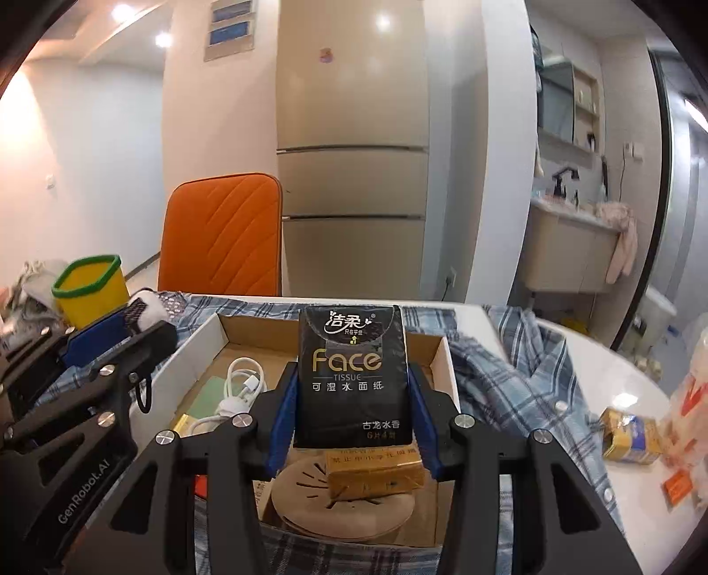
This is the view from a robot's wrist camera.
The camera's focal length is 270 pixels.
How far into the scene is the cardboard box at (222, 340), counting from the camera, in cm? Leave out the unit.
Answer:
27.3
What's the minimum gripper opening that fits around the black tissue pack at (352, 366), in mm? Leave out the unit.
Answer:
44
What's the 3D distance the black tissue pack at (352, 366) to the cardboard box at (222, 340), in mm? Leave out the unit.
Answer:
220
